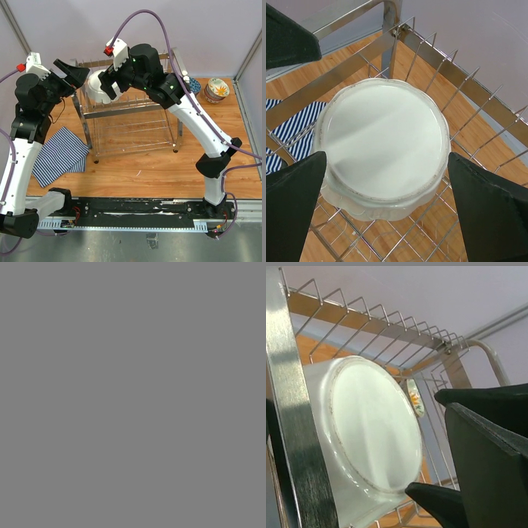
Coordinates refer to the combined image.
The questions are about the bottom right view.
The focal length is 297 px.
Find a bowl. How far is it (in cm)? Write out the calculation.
Position in the image: (367, 430)
Endpoints: (350, 356), (388, 512)
Apparent size = √((388 − 350)² + (512 − 356)²) = 161 px
Actual size ≈ 11.7 cm
Distance from the camera = focal length × actual size ÷ apparent size = 297 × 11.7 ÷ 161 = 21.6 cm
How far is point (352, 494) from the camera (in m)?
0.18
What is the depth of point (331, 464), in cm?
17.9
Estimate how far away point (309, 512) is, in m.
0.12
